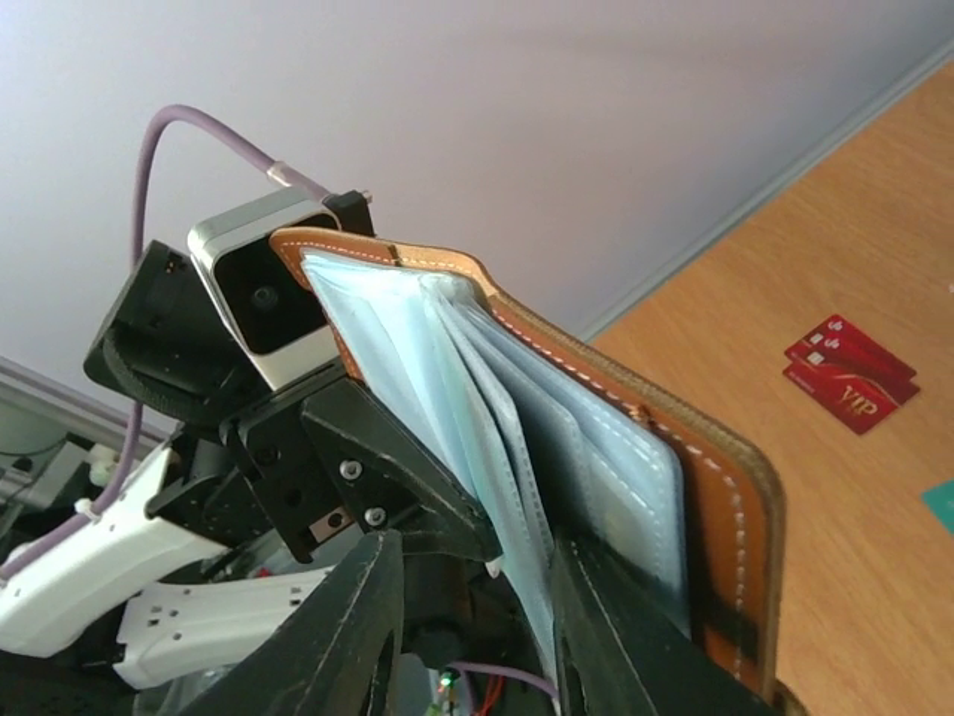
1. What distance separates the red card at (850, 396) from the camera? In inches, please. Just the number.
17.8
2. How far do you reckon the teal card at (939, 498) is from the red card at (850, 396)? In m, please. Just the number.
0.095
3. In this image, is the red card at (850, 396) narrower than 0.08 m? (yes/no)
Yes
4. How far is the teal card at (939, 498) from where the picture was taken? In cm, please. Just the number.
38.2
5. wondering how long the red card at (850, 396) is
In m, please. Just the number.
0.069
